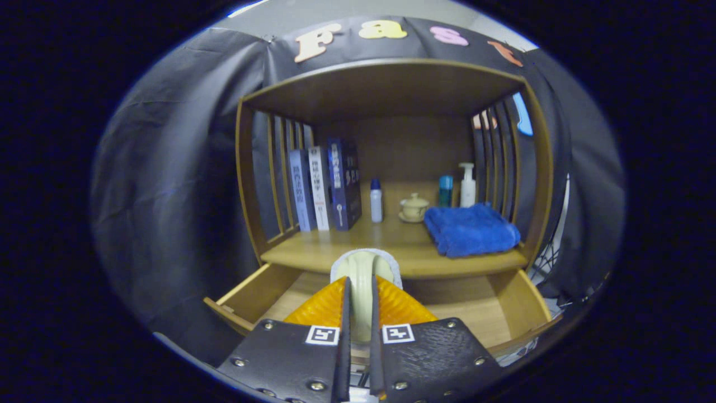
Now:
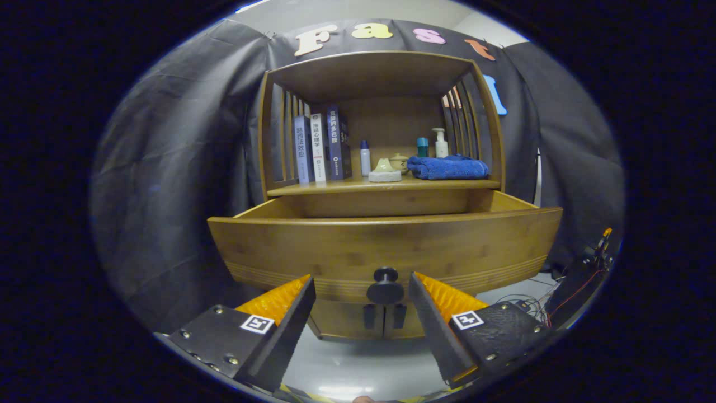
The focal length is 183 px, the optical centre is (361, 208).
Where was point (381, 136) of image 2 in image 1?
[396, 168]
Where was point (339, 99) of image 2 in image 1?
[346, 120]
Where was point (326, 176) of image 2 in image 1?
[330, 225]
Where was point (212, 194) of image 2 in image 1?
[214, 228]
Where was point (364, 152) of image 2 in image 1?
[375, 194]
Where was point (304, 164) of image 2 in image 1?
[304, 210]
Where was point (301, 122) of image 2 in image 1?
[298, 159]
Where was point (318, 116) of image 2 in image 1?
[317, 151]
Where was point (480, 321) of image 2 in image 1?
on the gripper
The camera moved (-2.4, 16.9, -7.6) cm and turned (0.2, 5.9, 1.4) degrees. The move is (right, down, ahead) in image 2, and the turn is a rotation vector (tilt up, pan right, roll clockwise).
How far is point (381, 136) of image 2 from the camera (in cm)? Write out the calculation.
Same point in image 1: (396, 168)
Lens distortion: too large to triangulate
Estimated depth ≈ 63.7 cm
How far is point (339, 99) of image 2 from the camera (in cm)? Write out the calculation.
Same point in image 1: (346, 120)
Lens distortion: too large to triangulate
Estimated depth ≈ 59.0 cm
